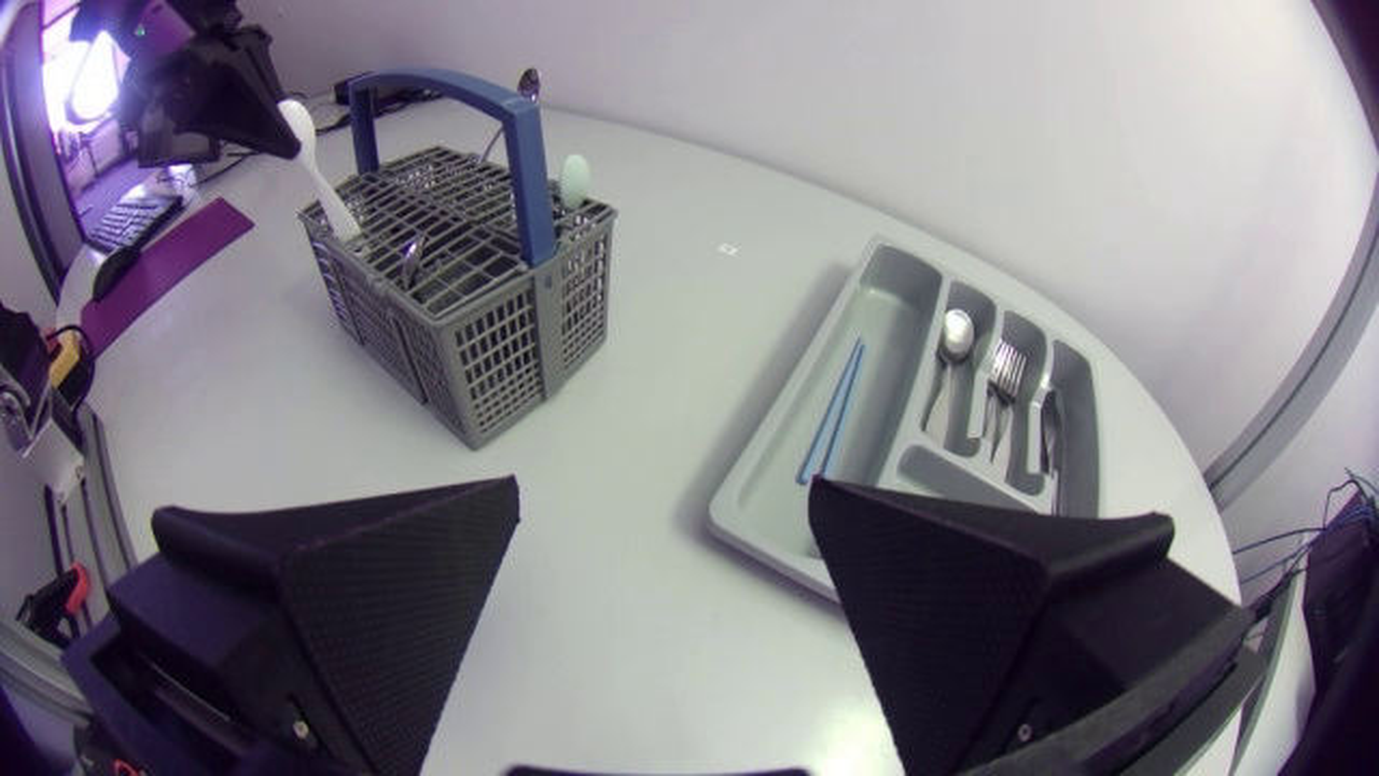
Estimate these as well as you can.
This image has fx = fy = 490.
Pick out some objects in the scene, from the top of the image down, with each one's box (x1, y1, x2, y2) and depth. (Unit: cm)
- gray cutlery basket: [300, 71, 616, 448]; 25.8 cm
- white plastic spoon: [278, 99, 362, 241]; 19.1 cm
- gray cutlery tray: [711, 239, 1101, 597]; 47.6 cm
- silver spoon: [924, 308, 974, 444]; 41.6 cm
- silver fork: [983, 338, 1026, 476]; 40.7 cm
- blue chopstick: [797, 338, 864, 485]; 35.8 cm

